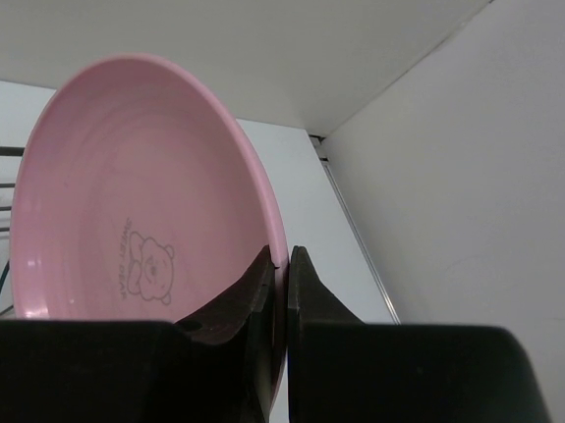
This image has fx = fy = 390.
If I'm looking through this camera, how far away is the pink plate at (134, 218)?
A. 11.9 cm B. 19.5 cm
B. 19.5 cm
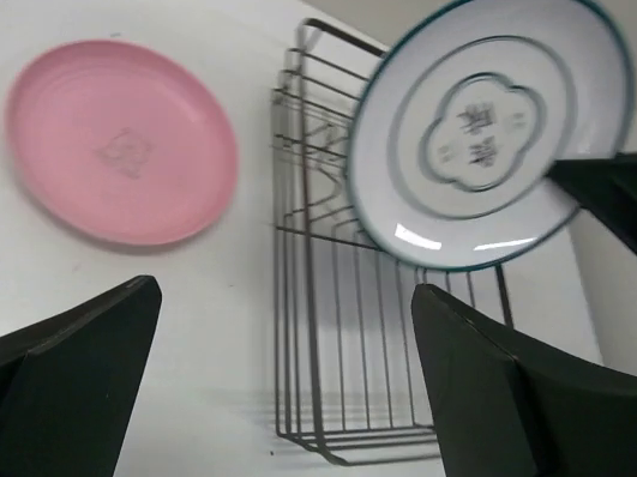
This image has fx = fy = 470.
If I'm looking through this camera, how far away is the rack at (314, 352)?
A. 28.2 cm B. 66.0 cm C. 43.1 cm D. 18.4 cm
C. 43.1 cm
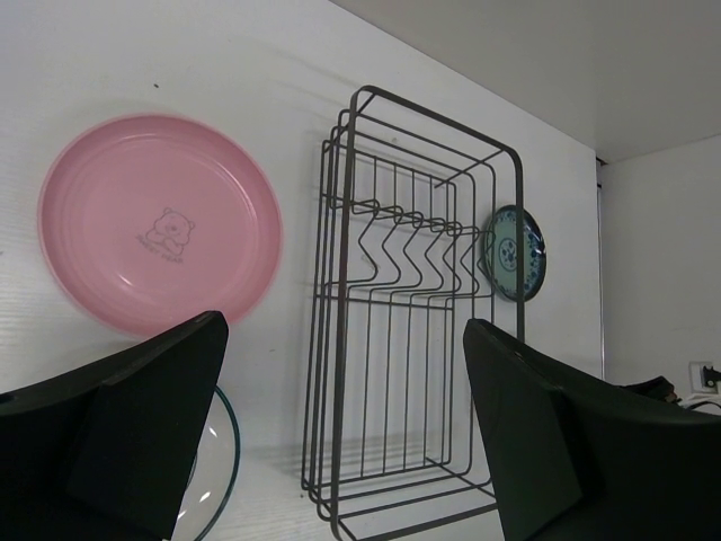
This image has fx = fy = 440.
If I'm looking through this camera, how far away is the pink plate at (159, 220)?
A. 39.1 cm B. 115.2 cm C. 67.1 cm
A. 39.1 cm
